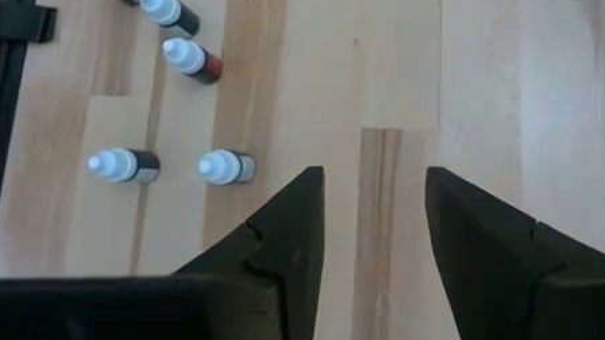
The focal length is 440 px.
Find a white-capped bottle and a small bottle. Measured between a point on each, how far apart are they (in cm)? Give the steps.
White-capped bottle: pixel (120, 165), depth ≈ 23.3 cm
Small bottle: pixel (226, 166), depth ≈ 22.1 cm
Gap in the image plane ≈ 6.0 cm
Depth gap = 23.3 − 22.1 = 1.2 cm
Straight-line distance = √(gap in the image plane² + depth gap²) = √(6.0² + 1.2²) = 6.1 cm
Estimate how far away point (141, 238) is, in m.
0.261
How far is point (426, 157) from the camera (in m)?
0.244
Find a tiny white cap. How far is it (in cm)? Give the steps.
Location: (184, 51)
Edges: (164, 41), (201, 66)
Size in the image = √((201 − 164)² + (66 − 41)²) = 45 px
Physical size ≈ 2.3 cm
Depth = focal length × physical size / size in the image = 440 × 2.3 / 45 = 22.5 cm
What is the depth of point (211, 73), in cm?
26.0
